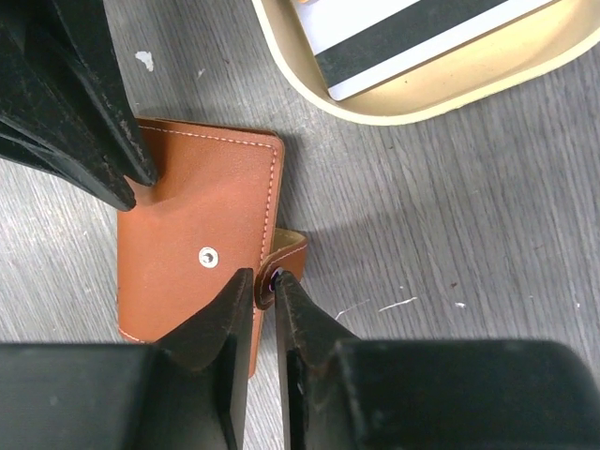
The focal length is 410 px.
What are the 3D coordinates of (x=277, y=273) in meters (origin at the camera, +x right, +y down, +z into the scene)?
(-0.009, 0.019, 0.157)

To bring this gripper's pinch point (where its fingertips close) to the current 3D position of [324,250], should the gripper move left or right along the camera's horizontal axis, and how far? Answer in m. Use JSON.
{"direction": "right", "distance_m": 0.025}

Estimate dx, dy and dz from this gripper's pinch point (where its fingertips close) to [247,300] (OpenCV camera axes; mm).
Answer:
(-1, 3, -28)

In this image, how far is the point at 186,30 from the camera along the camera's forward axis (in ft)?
0.55

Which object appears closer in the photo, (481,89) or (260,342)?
(481,89)

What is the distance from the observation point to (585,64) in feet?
0.47

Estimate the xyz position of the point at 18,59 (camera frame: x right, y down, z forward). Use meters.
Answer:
(-0.068, -0.040, 0.092)

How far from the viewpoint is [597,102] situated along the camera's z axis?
0.15 m

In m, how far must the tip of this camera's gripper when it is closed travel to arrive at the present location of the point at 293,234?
0.03

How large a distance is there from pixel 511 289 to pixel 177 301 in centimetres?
13.8

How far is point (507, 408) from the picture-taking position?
0.03m

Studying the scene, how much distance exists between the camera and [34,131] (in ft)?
0.34

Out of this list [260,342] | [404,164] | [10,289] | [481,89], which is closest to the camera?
[481,89]

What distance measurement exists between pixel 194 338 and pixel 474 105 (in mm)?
130

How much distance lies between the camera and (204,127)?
16.1cm

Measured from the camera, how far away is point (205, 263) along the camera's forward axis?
0.17 metres

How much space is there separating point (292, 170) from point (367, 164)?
0.101 ft

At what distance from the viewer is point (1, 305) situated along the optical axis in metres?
0.23

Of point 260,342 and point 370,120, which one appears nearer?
point 370,120

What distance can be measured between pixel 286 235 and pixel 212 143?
0.05m

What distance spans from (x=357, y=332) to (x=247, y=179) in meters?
0.09

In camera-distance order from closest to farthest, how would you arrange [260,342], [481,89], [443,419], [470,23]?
[443,419]
[481,89]
[470,23]
[260,342]

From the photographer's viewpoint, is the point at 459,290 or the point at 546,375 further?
the point at 459,290

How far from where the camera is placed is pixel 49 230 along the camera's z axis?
0.677ft

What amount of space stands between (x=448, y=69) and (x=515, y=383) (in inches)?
5.36

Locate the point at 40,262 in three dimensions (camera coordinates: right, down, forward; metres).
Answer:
(-0.143, 0.020, 0.212)

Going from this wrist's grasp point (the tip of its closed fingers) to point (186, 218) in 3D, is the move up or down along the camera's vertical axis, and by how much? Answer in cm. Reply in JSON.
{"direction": "up", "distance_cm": 2.2}
